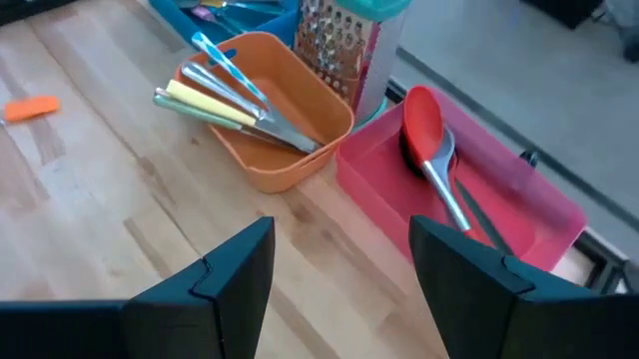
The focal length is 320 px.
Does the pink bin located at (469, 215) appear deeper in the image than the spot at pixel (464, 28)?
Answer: No.
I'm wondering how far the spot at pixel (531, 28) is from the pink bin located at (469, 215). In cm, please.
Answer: 240.7 cm.
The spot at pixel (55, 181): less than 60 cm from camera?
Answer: Yes.
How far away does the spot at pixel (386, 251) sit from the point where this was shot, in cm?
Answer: 39.6 cm.
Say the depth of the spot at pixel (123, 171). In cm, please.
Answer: 40.7 cm.
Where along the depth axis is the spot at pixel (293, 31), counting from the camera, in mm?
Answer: 520 mm.
